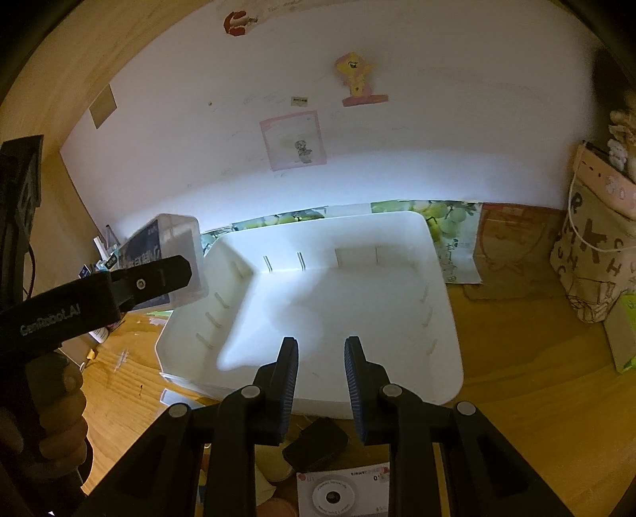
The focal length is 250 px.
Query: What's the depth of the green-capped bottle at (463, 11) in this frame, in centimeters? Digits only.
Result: green-capped bottle not visible
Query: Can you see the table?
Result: yep
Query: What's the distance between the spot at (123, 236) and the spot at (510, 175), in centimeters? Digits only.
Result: 73.4
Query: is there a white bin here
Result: yep
